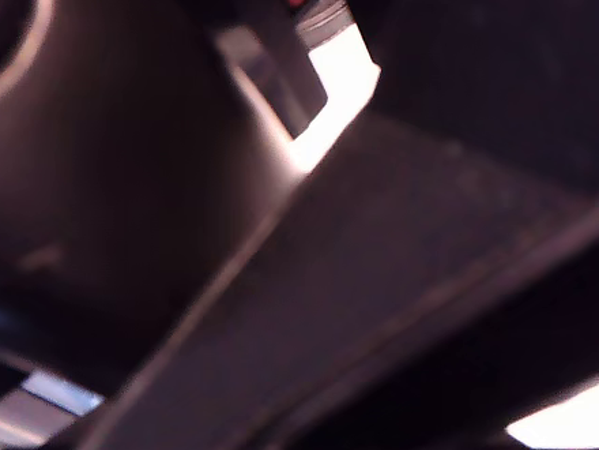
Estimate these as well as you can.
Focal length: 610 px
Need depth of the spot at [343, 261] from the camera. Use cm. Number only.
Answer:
5.1
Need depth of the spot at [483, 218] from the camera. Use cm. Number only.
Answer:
4.8
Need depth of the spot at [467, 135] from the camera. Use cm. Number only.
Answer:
4.8
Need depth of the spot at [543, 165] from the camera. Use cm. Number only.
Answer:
4.7
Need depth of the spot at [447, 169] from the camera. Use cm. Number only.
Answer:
4.9
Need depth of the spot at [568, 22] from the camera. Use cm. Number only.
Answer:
4.5
